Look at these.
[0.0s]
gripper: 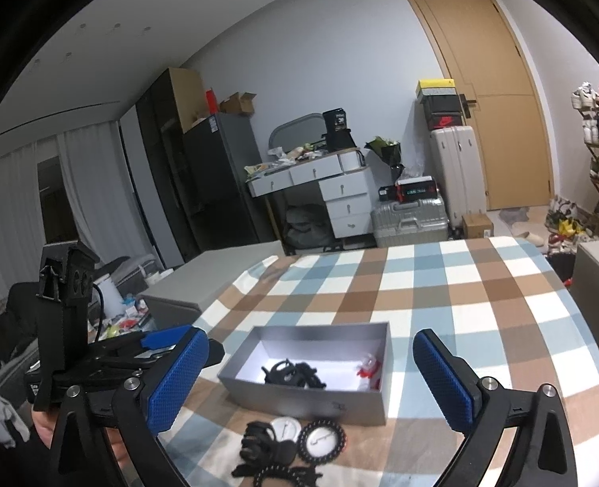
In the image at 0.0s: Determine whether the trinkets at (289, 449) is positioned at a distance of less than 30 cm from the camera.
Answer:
yes
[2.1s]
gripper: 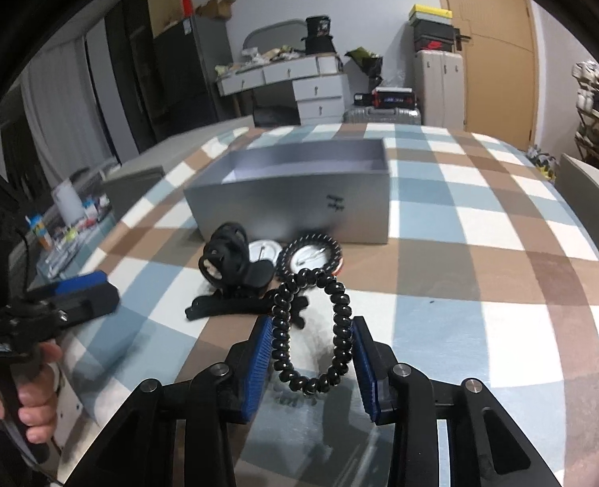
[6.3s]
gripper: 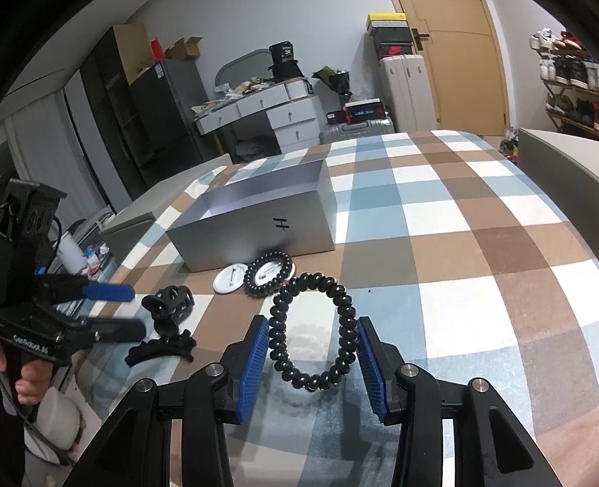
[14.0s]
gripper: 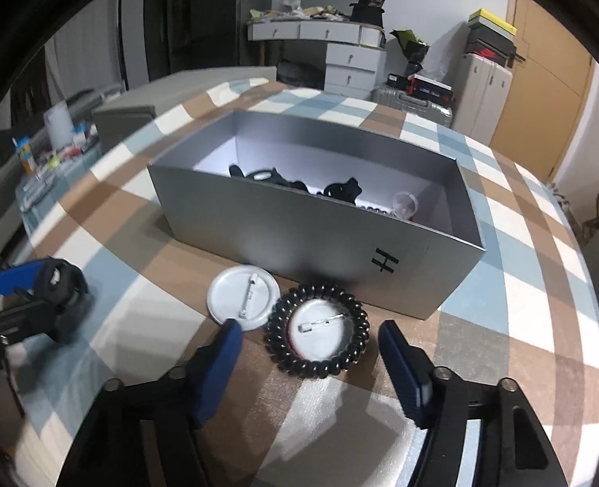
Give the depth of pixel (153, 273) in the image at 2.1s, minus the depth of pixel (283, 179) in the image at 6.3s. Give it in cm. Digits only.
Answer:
-7.4
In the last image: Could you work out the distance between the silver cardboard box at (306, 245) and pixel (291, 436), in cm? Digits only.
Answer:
9.3
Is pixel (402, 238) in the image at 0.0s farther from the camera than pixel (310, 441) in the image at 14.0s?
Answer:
yes
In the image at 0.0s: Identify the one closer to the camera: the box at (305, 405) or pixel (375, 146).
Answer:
box at (305, 405)
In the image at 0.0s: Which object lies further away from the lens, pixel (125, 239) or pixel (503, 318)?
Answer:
pixel (125, 239)
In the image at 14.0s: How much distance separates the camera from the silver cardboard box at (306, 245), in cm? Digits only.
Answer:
12.0
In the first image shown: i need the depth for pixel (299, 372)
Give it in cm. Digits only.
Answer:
26.3
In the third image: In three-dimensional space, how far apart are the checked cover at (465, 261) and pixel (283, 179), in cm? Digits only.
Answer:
22.5
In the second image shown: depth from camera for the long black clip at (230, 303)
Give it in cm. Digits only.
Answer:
16.3
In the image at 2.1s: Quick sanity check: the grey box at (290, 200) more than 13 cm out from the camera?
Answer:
yes
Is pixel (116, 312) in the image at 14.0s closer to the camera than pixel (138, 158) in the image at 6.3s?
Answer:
yes
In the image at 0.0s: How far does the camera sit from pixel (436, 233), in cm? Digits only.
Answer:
130.8
